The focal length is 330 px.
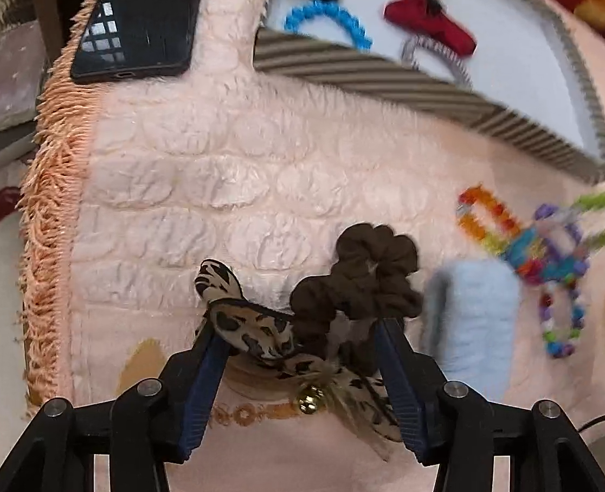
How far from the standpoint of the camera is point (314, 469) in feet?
0.465

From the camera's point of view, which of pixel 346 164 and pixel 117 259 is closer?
pixel 117 259

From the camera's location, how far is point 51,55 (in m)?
0.286

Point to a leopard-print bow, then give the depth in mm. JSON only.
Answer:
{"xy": [262, 331], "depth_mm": 111}

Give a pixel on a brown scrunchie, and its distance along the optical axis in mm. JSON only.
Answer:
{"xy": [359, 271], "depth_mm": 150}

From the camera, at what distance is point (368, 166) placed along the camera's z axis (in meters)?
0.176

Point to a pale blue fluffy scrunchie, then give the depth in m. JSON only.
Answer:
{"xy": [473, 320], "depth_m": 0.140}

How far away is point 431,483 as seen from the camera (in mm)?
154

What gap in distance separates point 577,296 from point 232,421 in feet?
0.866

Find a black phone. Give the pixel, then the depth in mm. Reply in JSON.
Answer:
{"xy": [142, 11], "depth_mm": 155}

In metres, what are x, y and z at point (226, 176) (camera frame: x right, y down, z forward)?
(-0.037, -0.034, 0.158)

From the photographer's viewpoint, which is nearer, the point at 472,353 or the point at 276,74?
the point at 472,353

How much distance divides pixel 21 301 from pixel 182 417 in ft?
0.438

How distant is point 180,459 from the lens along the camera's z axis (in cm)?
6.1

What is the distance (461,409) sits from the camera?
6.7 centimetres

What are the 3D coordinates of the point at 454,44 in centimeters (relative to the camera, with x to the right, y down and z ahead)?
(11.3, -15.0, 19.7)

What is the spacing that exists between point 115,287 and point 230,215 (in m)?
0.065

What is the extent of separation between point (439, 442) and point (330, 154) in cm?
14.5

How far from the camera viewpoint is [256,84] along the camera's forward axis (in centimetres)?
16.9

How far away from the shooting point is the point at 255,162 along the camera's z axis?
0.162 meters
